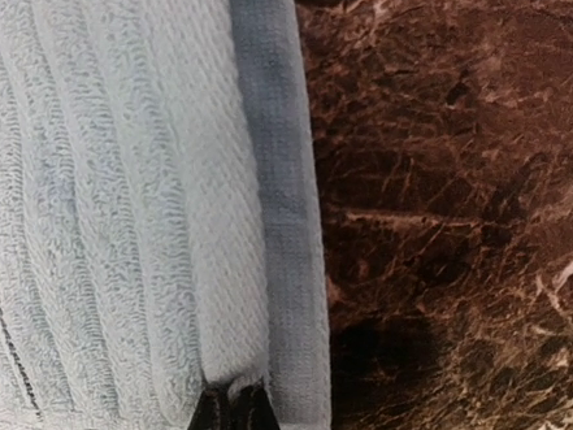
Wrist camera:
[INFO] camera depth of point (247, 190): 9.1cm
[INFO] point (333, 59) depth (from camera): 8.6cm
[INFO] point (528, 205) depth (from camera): 9.0cm
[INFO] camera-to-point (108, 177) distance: 9.2cm
